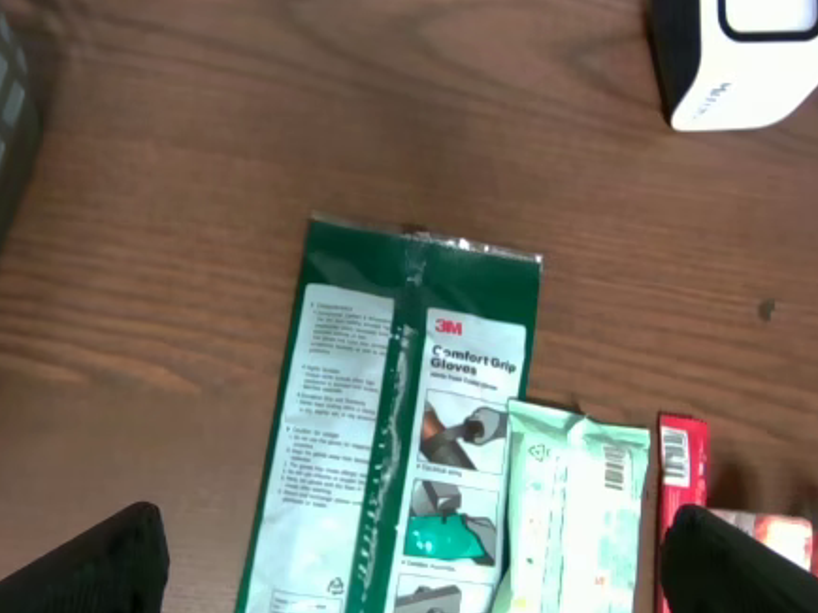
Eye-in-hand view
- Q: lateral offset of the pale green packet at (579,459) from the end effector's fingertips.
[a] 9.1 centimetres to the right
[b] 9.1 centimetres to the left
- [a]
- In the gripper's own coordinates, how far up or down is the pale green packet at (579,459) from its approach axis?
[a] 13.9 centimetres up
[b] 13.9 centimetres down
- [b]
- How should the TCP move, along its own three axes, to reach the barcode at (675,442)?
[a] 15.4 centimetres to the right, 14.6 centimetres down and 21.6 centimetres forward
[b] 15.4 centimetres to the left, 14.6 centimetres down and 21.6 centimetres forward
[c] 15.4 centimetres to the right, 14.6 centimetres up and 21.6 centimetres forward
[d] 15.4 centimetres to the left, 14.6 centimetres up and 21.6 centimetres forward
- [a]
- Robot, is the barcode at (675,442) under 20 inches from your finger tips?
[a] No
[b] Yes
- [b]
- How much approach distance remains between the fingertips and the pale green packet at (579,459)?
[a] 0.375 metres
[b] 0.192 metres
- [b]
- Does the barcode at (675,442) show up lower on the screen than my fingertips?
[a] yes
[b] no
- [b]
